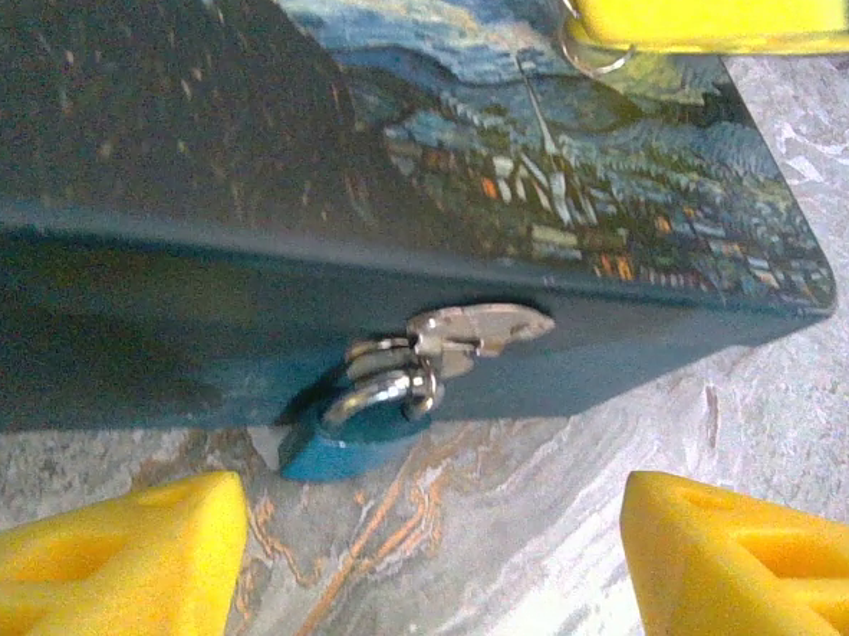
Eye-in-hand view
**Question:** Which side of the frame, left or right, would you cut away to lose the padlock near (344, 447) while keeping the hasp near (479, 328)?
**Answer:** left

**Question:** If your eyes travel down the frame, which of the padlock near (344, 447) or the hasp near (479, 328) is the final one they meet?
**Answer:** the padlock

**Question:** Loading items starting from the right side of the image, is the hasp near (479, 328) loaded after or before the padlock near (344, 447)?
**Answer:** before

